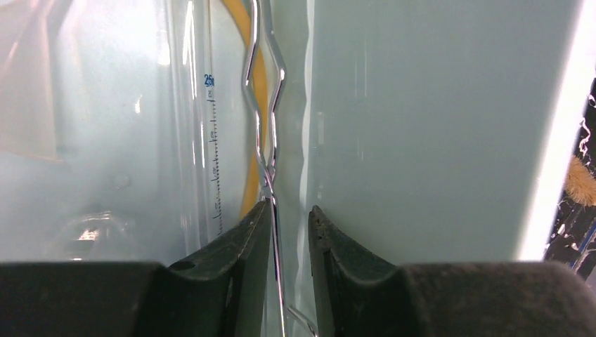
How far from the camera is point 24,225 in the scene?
0.150 metres

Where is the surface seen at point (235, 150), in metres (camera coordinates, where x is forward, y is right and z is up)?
(0.180, -0.034, 0.012)

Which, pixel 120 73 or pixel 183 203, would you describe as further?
pixel 183 203

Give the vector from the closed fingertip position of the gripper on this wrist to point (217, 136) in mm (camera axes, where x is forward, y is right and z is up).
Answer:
(24, -41, 38)

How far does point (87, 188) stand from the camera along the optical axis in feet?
0.514

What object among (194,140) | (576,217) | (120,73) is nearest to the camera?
(120,73)

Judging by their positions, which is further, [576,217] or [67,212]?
[576,217]

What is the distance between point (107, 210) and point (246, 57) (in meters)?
0.112

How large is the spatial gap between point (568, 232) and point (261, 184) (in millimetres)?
399

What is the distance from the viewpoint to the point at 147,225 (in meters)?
0.173

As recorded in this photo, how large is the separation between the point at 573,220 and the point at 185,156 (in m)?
0.443

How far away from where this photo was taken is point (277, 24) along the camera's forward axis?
0.155m

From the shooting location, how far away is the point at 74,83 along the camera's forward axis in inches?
5.62

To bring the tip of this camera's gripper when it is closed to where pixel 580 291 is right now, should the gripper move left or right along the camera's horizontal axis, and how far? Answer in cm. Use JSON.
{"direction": "right", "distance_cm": 3.3}

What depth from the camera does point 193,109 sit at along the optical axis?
0.542 feet

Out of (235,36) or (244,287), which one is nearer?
(244,287)

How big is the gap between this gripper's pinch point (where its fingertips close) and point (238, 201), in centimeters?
5.1

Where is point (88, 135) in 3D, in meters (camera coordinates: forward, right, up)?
(0.151, -0.102, 0.018)

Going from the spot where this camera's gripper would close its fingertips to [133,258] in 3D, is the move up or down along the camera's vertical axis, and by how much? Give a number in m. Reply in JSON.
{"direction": "down", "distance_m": 0.033}

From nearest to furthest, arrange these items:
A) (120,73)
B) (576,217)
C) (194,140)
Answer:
(120,73)
(194,140)
(576,217)

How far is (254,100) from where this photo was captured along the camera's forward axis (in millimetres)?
174

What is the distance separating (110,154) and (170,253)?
68 millimetres

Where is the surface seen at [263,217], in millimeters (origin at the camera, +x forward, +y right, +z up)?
(125, -12, -19)

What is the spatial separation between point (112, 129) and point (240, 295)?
4.92 inches

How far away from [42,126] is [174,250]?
0.094 meters

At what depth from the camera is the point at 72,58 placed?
0.140 meters

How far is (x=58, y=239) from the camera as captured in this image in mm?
158
